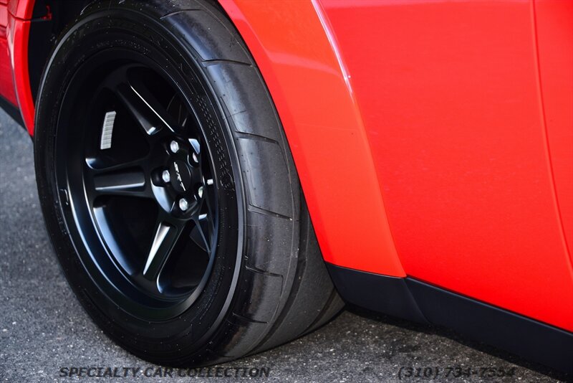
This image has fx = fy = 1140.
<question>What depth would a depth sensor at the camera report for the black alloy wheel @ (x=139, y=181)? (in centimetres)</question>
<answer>approximately 231 centimetres</answer>
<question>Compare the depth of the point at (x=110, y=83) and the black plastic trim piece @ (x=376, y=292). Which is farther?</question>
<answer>the point at (x=110, y=83)</answer>
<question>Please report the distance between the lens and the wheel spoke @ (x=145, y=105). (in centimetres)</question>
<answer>approximately 224 centimetres</answer>
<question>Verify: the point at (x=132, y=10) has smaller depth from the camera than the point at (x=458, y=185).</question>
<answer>no</answer>
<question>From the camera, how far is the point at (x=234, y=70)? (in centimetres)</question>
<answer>approximately 195 centimetres</answer>
